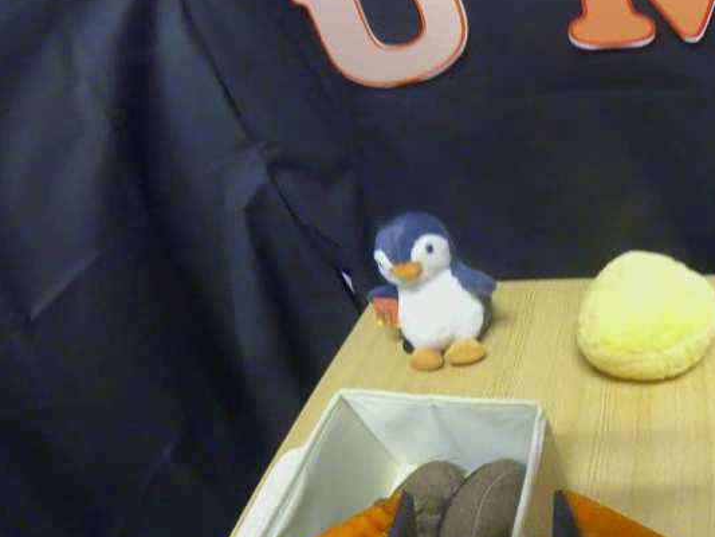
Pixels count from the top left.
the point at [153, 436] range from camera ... 74 centimetres
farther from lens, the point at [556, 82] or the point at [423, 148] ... the point at [423, 148]
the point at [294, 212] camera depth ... 98 centimetres
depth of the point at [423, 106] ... 69 centimetres
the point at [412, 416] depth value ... 36 centimetres
